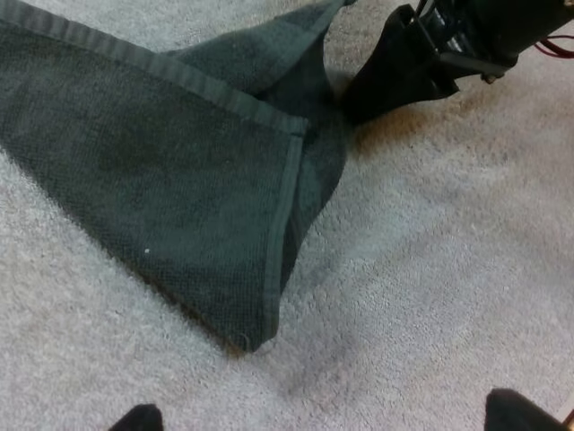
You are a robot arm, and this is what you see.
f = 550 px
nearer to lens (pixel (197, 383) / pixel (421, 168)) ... pixel (197, 383)
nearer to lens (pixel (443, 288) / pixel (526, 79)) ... pixel (443, 288)
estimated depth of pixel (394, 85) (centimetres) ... 31.6
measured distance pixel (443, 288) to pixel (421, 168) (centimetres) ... 8.9
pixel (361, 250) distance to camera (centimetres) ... 34.1
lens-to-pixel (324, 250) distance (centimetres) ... 33.3
